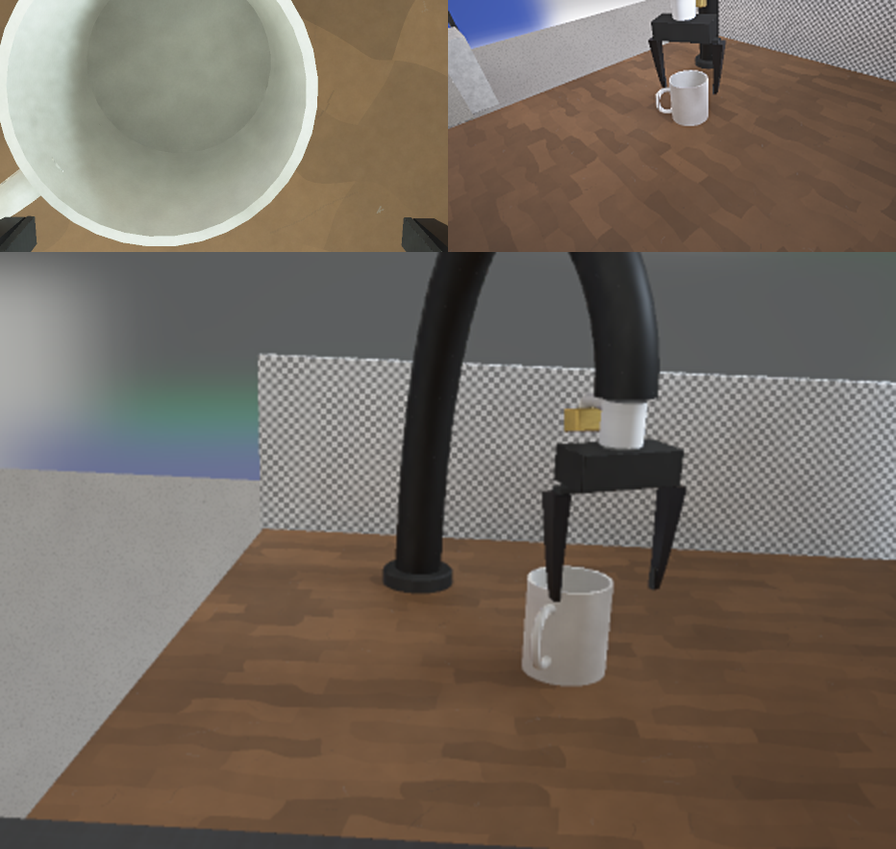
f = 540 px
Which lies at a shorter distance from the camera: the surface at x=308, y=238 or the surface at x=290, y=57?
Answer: surface at x=290, y=57
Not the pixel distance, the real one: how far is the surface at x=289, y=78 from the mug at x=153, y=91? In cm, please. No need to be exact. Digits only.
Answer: 8
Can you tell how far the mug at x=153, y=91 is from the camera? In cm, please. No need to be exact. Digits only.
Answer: 24
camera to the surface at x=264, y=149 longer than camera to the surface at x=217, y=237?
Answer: No.
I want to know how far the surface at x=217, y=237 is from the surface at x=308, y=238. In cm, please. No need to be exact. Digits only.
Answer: 4
